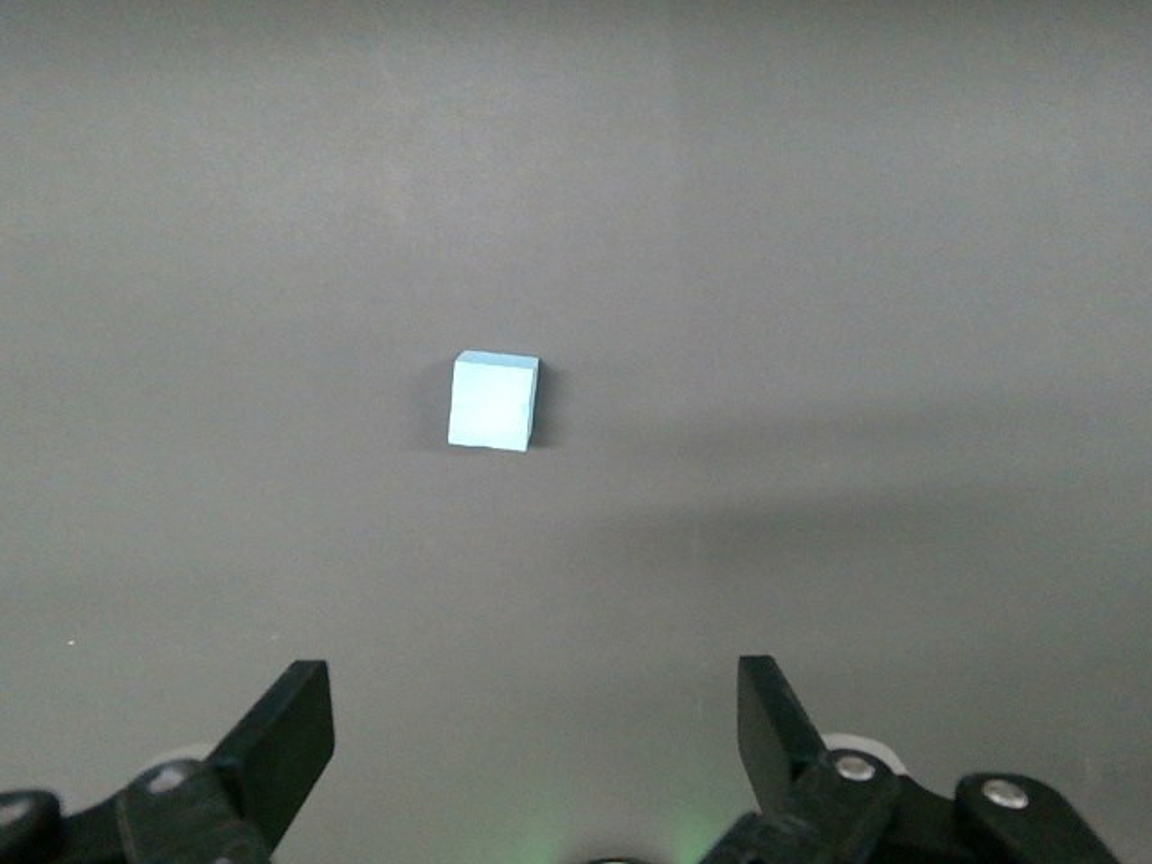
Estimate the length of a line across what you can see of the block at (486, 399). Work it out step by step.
Physical size ≈ 5.9 cm
Edges: (452, 396), (533, 405)
Size in pixels = √((533 - 452)² + (405 - 396)²) = 81 px
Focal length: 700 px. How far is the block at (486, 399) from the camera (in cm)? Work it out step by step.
Distance = focal length × physical size / size in pixels = 700 × 5.9 / 81 = 51.0 cm
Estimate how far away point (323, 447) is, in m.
0.581
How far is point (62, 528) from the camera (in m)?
0.601
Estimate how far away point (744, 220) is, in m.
0.533
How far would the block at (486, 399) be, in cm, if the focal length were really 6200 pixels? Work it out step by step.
Distance = focal length × physical size / size in pixels = 6200 × 5.9 / 81 = 451.6 cm
